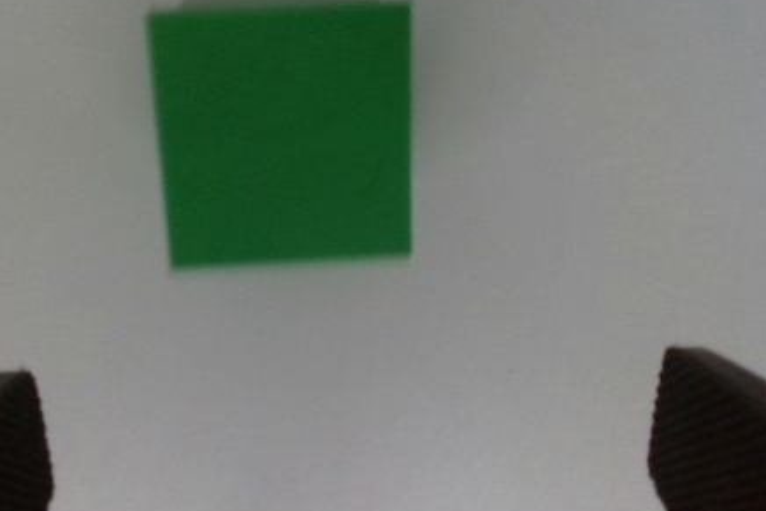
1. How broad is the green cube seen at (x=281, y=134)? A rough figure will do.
2 inches
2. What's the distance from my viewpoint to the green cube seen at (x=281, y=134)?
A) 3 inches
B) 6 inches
B) 6 inches
